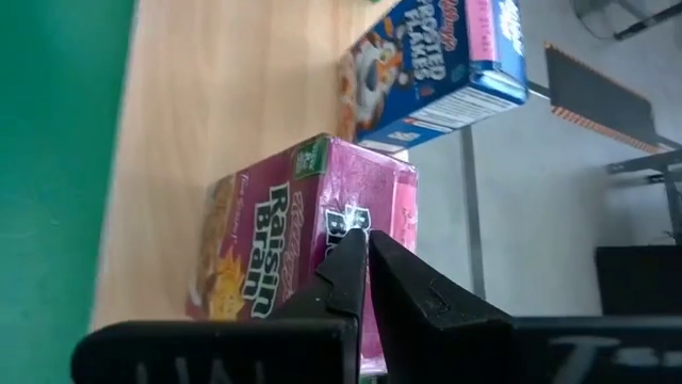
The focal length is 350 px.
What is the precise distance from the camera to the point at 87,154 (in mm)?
214

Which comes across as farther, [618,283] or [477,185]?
[618,283]

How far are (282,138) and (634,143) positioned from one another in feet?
9.686

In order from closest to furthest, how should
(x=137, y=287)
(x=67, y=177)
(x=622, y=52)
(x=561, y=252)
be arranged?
(x=137, y=287)
(x=67, y=177)
(x=561, y=252)
(x=622, y=52)

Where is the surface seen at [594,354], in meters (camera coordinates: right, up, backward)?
(0.026, -0.017, -0.035)

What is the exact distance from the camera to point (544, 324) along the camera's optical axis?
0.036m

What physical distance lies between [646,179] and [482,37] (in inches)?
119.72

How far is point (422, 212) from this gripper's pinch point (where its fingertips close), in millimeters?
1343

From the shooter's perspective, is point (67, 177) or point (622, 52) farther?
point (622, 52)

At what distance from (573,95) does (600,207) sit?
0.693 metres

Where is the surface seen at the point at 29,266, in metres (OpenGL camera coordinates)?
(-0.174, -0.042, -0.194)

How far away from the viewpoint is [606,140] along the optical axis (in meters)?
2.226

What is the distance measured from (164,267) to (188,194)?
4.2 centimetres

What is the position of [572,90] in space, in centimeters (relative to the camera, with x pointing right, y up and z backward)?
(142.1, 61.2, -209.7)

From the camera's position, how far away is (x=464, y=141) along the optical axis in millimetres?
1589

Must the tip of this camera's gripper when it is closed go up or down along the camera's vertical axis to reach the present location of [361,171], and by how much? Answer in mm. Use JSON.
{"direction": "up", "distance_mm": 25}

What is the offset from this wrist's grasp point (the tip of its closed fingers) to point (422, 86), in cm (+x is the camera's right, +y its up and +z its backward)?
(3.1, 7.1, -6.6)

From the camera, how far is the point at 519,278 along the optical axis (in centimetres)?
163.0

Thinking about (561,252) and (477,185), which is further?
(561,252)

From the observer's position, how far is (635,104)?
8.053ft

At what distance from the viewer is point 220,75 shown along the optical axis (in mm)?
217

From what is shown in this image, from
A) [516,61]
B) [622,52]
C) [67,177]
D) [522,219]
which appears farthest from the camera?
[622,52]

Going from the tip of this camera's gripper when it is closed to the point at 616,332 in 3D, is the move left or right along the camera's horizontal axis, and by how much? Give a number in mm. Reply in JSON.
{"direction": "right", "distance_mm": 17}

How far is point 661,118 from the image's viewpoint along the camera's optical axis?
8.624 feet

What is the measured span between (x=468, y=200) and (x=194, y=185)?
4.916ft

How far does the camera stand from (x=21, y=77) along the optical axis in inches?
8.04

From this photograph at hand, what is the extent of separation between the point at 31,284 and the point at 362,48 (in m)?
0.239
